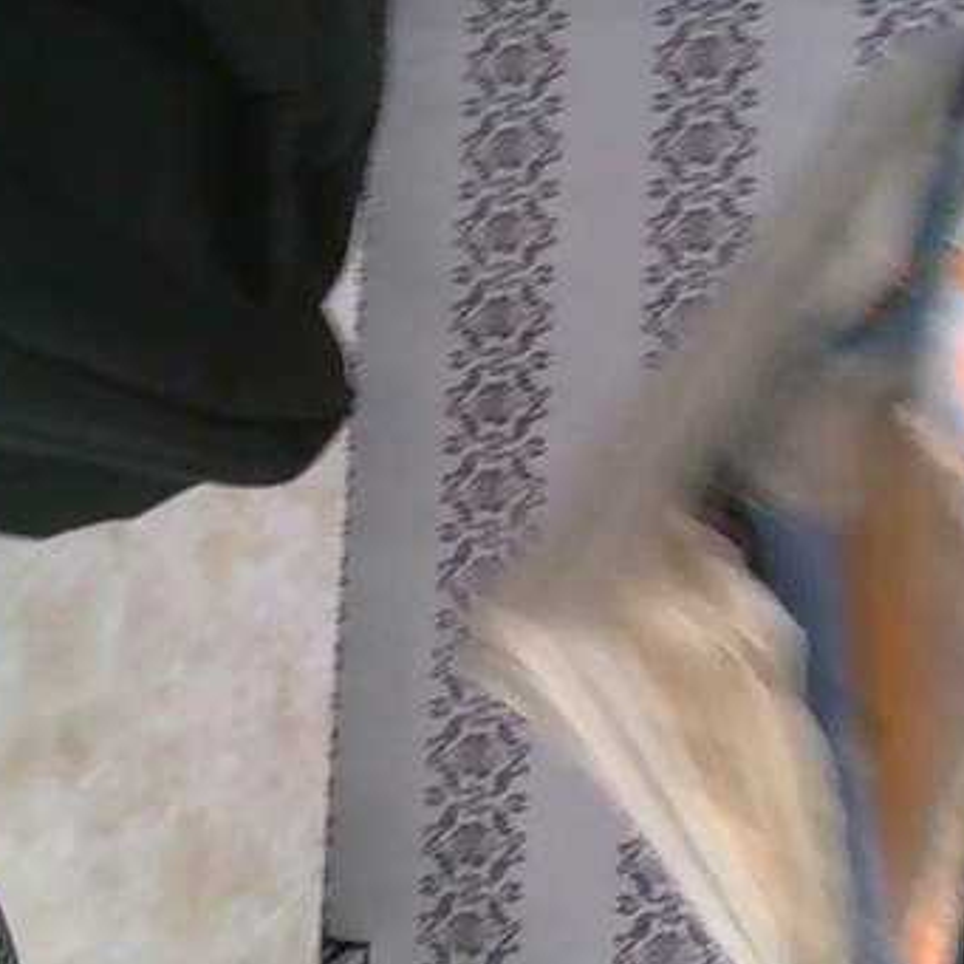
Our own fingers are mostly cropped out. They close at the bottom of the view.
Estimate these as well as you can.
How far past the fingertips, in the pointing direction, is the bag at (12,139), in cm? 18.3 cm
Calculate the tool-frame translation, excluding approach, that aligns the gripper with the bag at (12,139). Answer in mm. 114 mm left, then 46 mm up
